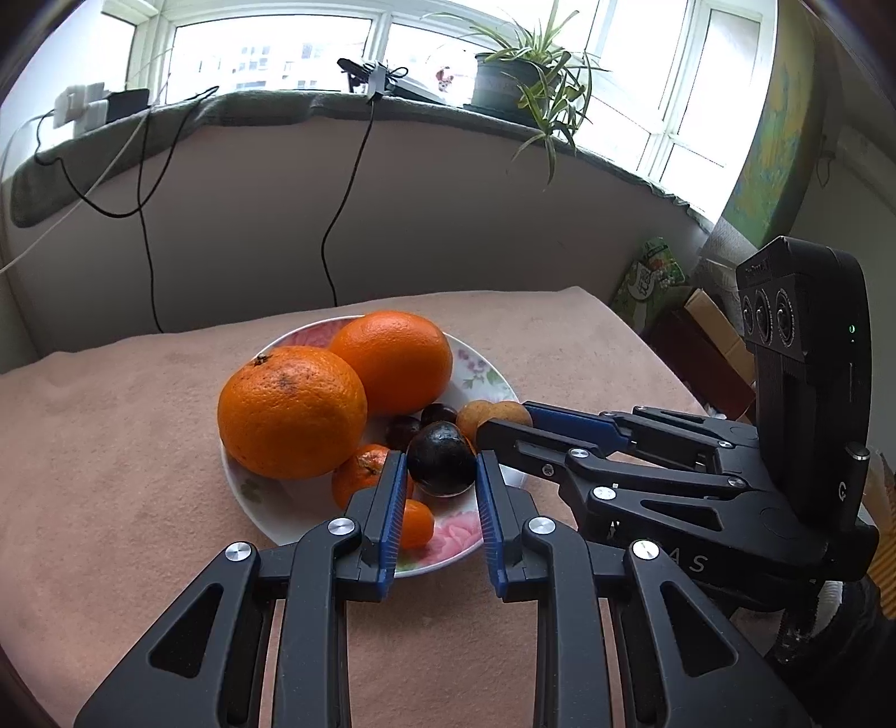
Can you confirm whether the small dark glossy fruit at (440, 456) is narrower than 4 centimetres? Reply YES or NO.

YES

The dark round fruit at (402, 428) is fixed in place. Closer to the camera or farther from it: which way does the small dark glossy fruit at (440, 456) have to go to reach it?

farther

